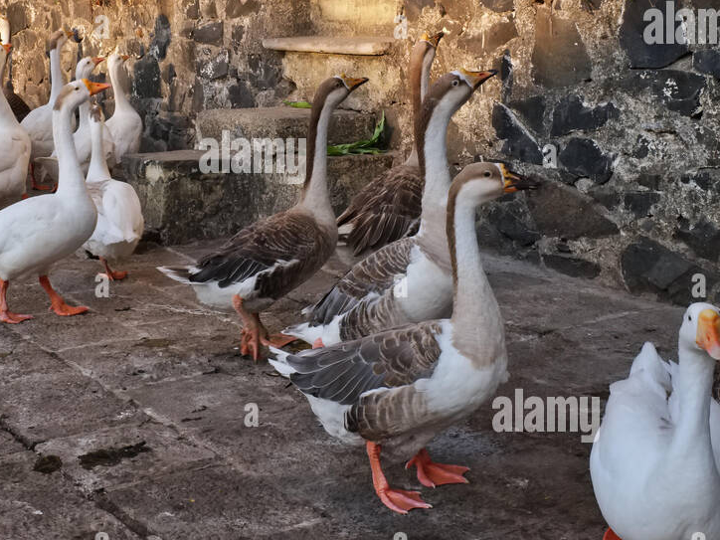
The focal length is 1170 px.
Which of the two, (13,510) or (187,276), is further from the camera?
(187,276)

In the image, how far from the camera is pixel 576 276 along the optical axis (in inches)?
235

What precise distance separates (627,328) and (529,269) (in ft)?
3.39

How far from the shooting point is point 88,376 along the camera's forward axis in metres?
4.61

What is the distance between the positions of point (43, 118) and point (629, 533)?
21.5ft

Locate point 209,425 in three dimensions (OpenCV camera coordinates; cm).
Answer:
(-53, 54, 410)

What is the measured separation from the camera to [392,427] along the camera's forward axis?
136 inches

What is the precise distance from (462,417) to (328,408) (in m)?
0.41

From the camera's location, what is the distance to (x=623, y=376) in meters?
4.58

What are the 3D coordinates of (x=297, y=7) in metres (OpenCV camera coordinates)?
(-0.41, -1.74, 7.69)

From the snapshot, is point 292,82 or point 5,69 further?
point 5,69

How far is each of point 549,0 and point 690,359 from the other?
314 cm

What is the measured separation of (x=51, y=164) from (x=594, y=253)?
4.63 meters

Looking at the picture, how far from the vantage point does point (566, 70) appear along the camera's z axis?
582cm

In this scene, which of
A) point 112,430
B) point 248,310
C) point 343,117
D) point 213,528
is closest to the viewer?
point 213,528

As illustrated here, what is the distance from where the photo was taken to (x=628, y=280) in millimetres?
5702

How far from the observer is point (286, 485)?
3629mm

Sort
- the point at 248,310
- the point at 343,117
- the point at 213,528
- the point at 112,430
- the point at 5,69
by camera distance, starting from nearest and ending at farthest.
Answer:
the point at 213,528, the point at 112,430, the point at 248,310, the point at 343,117, the point at 5,69

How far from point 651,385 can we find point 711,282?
6.70 ft

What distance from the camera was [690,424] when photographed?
3092 millimetres

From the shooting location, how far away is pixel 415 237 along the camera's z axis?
450cm

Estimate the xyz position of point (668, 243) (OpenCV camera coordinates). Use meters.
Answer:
(1.40, -0.13, 5.51)

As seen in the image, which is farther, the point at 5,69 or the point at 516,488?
the point at 5,69
